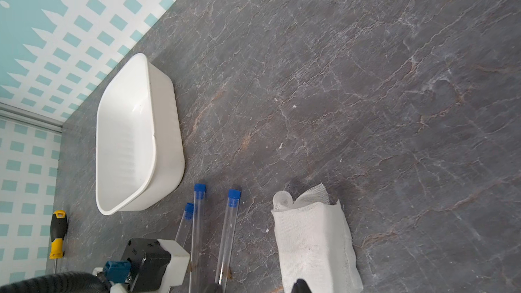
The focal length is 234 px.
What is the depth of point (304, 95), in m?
0.282
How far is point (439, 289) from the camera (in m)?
0.180
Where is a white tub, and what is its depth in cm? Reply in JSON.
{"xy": [166, 129], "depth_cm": 36.0}
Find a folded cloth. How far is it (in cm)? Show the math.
Pixel: (315, 248)
Opposite edges: (278, 253), (352, 239)
Size in pixels = √((352 - 278)² + (253 - 239)²) = 75 px
True size ≈ 7.0 cm
Distance from the camera = focal length · true size / size in pixels = 234 · 7.0 / 75 = 21.8 cm
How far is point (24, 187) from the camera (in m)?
0.709
